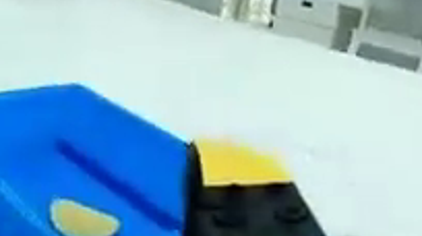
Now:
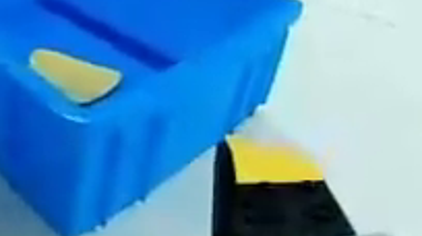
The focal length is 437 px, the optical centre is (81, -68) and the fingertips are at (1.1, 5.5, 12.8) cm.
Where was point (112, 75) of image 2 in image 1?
[112, 222]
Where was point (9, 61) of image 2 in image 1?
[30, 211]
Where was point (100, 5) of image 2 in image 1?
[104, 155]
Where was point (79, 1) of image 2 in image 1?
[86, 148]
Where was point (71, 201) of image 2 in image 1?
out of view
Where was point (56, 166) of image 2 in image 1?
out of view
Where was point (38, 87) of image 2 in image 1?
out of view
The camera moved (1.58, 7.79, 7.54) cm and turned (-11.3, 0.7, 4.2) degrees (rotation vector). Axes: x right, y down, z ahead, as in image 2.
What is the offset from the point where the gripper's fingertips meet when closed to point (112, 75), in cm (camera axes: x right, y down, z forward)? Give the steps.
Match in image 1: (112, 222)
Lens distortion: too large to triangulate
Depth ≈ 25.0 cm
Right of the camera ≈ 1.9 cm
Down from the camera ≈ 8.5 cm
From the fingertips = (right, down, depth) - fingertips = (1.9, 8.5, 25.0) - (1.1, 5.5, 12.8) = (0.8, 3.0, 12.2) cm
Between the fingers? no
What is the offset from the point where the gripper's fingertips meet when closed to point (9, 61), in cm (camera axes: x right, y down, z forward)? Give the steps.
Match in image 1: (30, 211)
Lens distortion: too large to triangulate
Depth ≈ 15.1 cm
Right of the camera ≈ -2.6 cm
Down from the camera ≈ 4.6 cm
From the fingertips = (right, down, depth) - fingertips = (-2.6, 4.6, 15.1) - (1.1, 5.5, 12.8) = (-3.7, -0.9, 2.3) cm
Between the fingers? no
